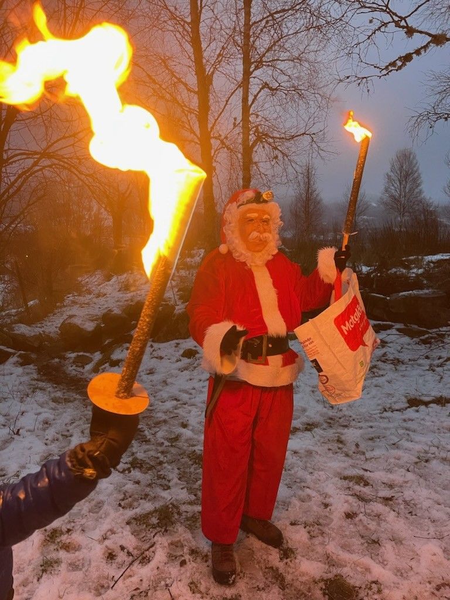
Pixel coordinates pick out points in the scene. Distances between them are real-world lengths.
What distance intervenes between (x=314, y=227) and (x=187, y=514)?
1543 inches

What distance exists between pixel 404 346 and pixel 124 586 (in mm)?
6417

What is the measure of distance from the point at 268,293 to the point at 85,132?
415cm

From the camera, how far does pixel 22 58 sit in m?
1.51

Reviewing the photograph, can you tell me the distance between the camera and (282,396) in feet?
8.72

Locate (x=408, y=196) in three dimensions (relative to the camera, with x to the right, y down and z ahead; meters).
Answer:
(22.13, -12.46, 44.56)

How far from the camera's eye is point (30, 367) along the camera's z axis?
716 cm

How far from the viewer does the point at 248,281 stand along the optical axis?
8.82 feet

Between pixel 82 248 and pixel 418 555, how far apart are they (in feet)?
69.8

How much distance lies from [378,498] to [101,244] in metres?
21.4

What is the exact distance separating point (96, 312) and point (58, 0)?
656 cm

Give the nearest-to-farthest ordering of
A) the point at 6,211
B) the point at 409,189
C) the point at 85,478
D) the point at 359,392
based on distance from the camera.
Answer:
the point at 85,478 < the point at 359,392 < the point at 6,211 < the point at 409,189

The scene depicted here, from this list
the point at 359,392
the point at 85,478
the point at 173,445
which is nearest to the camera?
the point at 85,478

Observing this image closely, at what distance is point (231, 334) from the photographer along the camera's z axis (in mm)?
2172

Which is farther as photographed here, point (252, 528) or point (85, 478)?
point (252, 528)

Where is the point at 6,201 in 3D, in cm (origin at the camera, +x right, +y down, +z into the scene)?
(-299, -134, 507)

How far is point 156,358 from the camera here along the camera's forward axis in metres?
7.44

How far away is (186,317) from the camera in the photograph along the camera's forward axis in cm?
842

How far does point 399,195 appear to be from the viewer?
44.2 meters

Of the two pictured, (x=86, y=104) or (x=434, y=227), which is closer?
(x=86, y=104)

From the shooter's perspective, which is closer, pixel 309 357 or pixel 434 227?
pixel 309 357

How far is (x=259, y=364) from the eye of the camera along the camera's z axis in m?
2.55

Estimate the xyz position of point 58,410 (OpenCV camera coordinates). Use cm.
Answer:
(-244, 161, 541)
